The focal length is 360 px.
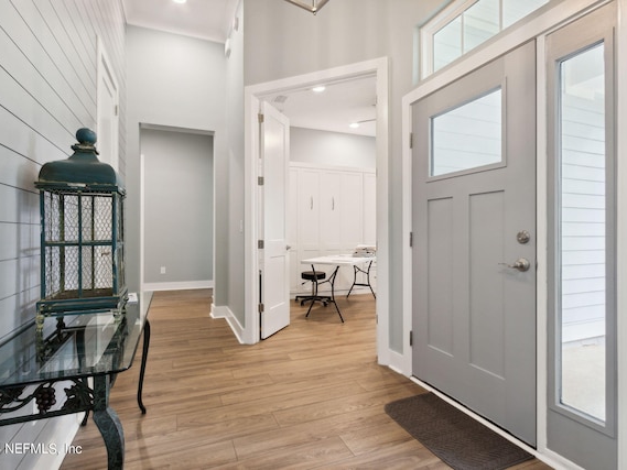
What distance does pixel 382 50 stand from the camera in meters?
2.81

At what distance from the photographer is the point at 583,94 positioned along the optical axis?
1571mm

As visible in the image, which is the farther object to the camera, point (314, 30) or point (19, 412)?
point (314, 30)

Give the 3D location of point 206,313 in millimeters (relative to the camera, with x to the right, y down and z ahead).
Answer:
(-1456, 1067, 4857)

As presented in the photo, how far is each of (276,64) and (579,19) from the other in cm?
243

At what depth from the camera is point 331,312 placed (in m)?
4.85

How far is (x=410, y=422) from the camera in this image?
6.68 feet

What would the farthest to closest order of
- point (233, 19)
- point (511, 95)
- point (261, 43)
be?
point (233, 19) → point (261, 43) → point (511, 95)

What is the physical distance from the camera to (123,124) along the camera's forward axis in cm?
420

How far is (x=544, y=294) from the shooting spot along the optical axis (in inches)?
66.9

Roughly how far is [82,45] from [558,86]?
270cm

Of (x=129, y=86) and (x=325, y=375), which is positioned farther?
(x=129, y=86)

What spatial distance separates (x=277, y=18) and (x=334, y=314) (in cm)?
343

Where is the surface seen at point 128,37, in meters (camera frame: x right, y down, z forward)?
(-2.30, -2.45, 4.43)

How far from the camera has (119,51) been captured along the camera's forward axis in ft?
12.6

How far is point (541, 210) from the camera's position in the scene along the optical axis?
5.60ft

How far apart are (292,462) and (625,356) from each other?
1474mm

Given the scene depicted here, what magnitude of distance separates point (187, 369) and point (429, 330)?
1878 mm

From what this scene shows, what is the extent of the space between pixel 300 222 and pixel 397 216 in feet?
10.5

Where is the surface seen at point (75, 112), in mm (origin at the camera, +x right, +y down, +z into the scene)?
(-1428, -734, 2139)

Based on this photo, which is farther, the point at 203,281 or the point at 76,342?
the point at 203,281

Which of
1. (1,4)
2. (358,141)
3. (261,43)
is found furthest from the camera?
(358,141)

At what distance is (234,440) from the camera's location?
187 cm
